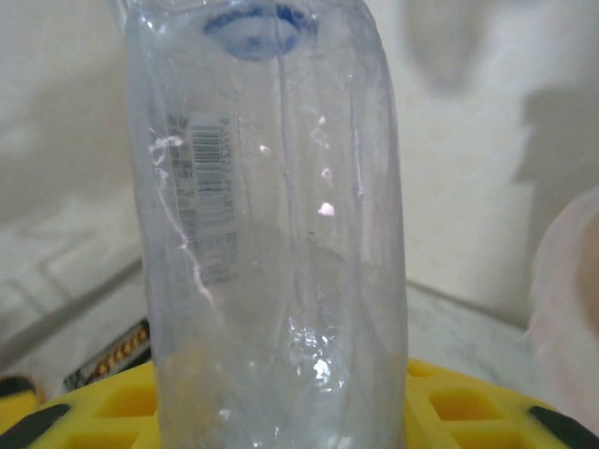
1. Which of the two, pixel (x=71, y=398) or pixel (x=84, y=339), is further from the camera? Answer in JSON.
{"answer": "pixel (x=84, y=339)"}
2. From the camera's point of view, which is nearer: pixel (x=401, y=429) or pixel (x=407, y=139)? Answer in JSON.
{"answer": "pixel (x=401, y=429)"}
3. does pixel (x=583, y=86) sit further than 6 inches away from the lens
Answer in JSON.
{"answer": true}
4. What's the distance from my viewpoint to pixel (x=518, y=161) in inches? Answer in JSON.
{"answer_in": 14.9}
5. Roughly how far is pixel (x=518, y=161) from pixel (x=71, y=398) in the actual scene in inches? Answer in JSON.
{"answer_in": 16.6}
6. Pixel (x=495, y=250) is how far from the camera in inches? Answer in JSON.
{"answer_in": 18.1}
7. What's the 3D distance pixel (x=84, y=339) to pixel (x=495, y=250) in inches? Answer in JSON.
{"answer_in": 25.8}
